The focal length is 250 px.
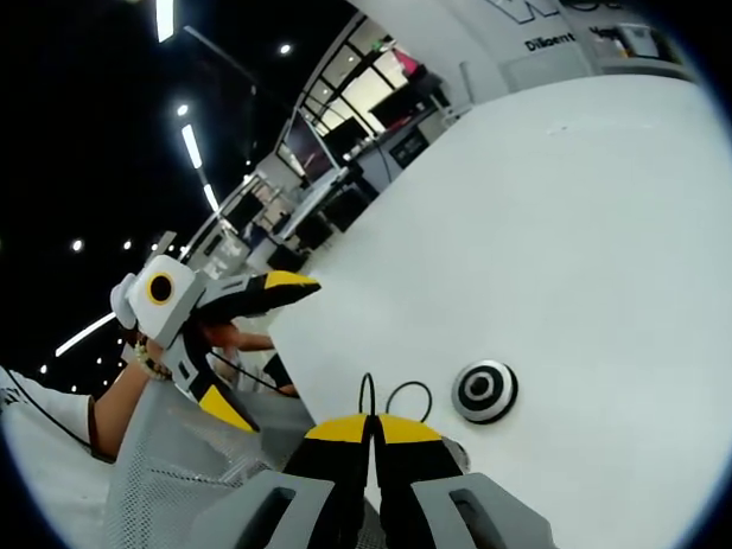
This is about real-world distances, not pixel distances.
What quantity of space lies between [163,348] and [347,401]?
0.625 feet

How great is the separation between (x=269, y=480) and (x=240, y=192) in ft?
16.64

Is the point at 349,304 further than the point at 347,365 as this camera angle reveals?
Yes

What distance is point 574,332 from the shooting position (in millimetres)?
126

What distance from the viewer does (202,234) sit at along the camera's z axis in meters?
4.06

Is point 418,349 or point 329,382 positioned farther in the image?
point 329,382

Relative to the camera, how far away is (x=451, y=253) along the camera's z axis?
0.943 ft

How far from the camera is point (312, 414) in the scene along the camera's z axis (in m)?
0.25

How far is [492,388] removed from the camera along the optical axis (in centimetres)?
12.7

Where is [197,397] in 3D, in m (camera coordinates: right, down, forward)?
(-0.123, 0.086, 0.135)

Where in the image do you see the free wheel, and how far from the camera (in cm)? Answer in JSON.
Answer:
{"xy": [487, 393], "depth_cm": 12.8}

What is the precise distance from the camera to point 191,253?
4.01 metres

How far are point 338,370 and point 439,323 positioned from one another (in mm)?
129

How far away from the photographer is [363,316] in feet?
1.04

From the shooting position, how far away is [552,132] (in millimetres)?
314

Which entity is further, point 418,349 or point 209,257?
point 209,257

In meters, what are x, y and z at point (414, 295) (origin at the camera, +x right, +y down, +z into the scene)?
(0.055, 0.024, 0.278)

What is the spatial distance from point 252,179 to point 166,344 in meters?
4.90
